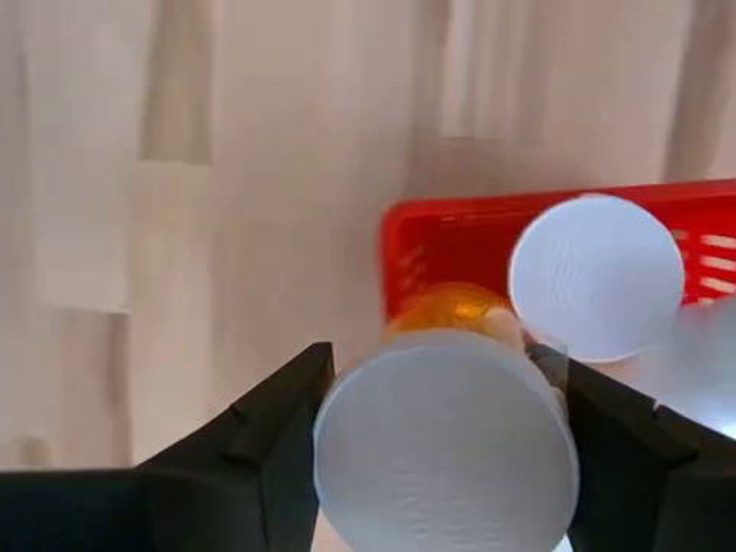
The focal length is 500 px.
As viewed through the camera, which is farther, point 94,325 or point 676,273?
point 94,325

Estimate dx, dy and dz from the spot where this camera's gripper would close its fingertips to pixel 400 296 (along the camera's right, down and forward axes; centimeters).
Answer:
(-0.4, -1.2, 4.8)

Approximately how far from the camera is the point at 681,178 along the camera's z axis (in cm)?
18.8

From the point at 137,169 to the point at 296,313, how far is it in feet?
0.303

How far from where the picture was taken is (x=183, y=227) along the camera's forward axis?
219mm

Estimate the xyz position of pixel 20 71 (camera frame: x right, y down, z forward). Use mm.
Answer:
(-148, -87, 216)

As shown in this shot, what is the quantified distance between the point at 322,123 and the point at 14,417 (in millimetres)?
209

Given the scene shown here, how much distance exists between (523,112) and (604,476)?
15.3 cm

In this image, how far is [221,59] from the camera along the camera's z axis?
8.01 inches

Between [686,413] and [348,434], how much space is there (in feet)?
0.312

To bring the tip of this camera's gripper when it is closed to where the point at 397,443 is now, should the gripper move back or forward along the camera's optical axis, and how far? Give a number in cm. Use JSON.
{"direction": "back", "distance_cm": 2.6}

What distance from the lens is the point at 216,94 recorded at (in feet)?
0.677

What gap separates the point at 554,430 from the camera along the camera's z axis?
0.077 meters

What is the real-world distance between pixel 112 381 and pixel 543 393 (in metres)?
0.220

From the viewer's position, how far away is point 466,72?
19.2cm

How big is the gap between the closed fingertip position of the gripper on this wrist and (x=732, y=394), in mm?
76

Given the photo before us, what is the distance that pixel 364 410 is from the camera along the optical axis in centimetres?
8.3

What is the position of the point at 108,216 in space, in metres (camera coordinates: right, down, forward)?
(-0.114, -0.026, 0.223)

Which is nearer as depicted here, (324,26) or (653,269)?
(653,269)

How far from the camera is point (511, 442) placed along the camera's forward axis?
7.9 cm

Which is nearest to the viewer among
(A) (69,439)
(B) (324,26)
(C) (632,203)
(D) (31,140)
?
(C) (632,203)

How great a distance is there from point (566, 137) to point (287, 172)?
11.3cm

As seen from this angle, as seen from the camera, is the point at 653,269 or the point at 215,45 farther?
the point at 215,45

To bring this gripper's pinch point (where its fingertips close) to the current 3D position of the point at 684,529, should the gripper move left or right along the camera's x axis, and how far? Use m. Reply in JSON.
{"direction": "right", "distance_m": 0.023}

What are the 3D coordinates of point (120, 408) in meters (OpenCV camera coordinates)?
(-0.118, 0.063, 0.240)

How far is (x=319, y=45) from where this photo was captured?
7.76 inches

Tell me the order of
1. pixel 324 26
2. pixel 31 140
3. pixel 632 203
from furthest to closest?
1. pixel 31 140
2. pixel 324 26
3. pixel 632 203
